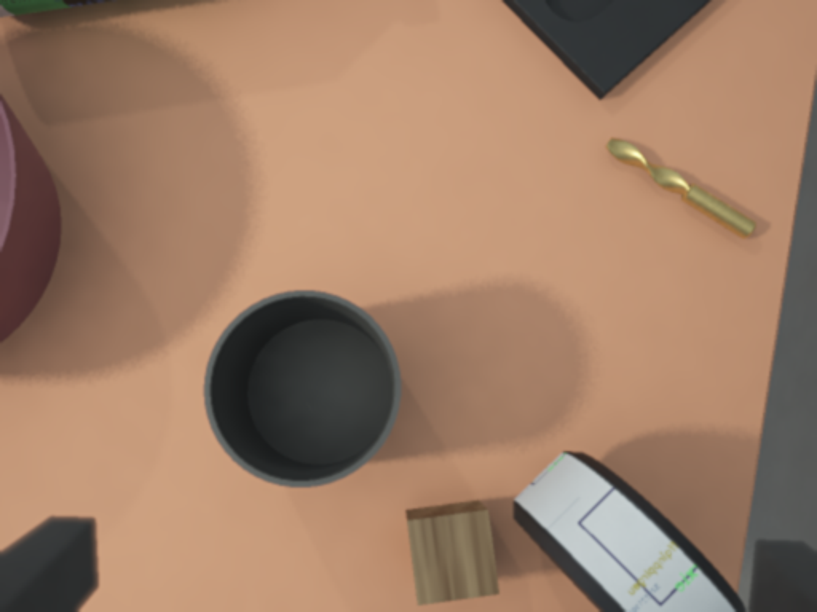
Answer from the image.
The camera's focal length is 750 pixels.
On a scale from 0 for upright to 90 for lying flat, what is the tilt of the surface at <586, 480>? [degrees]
33 deg.
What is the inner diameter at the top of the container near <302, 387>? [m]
0.062 m.
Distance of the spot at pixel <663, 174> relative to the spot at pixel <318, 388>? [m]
0.177 m.
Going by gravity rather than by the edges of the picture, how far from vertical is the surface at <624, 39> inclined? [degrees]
90 deg.
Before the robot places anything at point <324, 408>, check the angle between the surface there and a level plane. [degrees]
0 deg.
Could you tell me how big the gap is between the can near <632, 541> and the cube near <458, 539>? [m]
0.009 m.
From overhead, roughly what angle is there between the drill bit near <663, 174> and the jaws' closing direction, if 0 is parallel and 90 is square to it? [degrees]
32 deg.
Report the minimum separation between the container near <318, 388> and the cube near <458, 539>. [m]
0.028 m.
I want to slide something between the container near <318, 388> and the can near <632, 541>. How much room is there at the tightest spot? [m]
0.053 m.
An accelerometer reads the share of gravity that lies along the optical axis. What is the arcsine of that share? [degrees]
82 deg.
